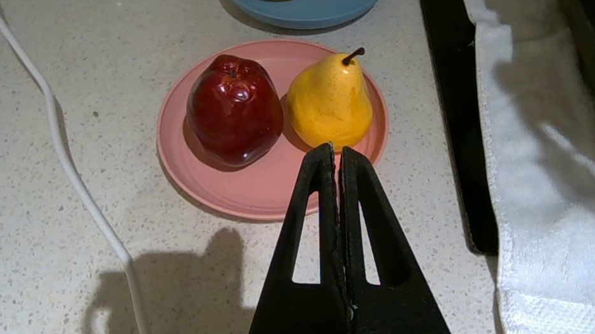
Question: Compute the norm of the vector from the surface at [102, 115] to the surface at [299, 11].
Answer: 25.1 cm

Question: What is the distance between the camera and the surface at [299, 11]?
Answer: 49.1 cm

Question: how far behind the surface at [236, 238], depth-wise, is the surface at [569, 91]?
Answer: 7.6 cm

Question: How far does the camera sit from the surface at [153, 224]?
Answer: 33.9 cm

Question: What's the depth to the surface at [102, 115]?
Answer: 40.5 cm

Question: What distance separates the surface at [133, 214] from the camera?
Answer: 34.4 cm

